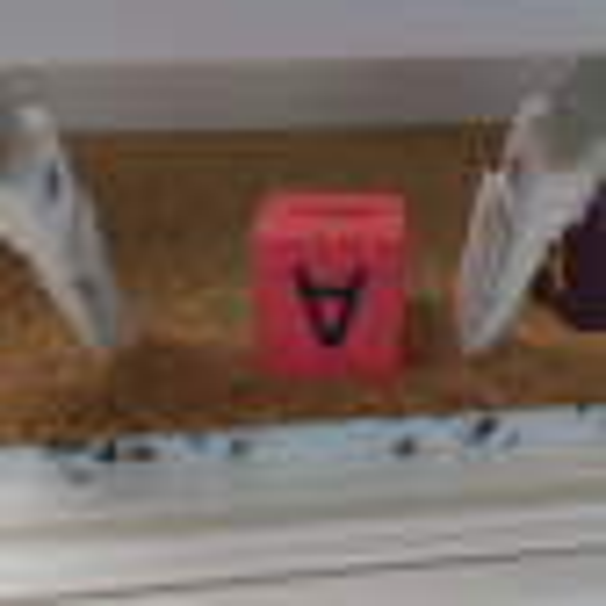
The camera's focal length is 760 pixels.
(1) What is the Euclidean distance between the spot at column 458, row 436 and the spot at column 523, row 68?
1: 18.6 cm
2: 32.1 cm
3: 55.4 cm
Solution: 2
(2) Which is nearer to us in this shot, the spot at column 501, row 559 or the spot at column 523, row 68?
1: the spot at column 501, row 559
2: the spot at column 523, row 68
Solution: 1
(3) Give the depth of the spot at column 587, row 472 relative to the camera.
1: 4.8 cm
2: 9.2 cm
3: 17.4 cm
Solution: 3
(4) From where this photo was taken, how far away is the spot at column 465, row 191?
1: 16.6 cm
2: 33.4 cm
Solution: 2
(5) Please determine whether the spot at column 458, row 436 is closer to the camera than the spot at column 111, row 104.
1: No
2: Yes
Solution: 2
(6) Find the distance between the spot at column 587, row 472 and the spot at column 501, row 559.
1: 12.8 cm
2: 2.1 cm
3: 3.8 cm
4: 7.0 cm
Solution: 3
